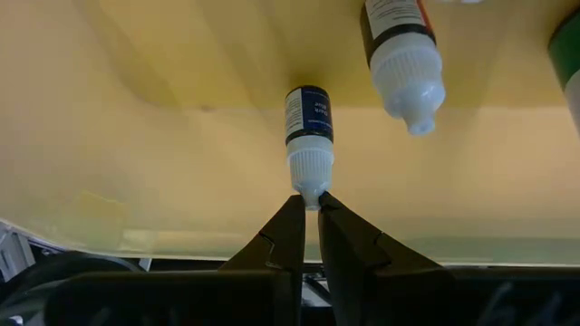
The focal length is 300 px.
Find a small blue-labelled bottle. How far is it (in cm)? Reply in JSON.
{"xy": [306, 136], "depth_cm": 10.4}
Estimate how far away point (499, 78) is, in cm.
11.8
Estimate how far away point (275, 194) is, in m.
0.20
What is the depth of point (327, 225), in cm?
9.3
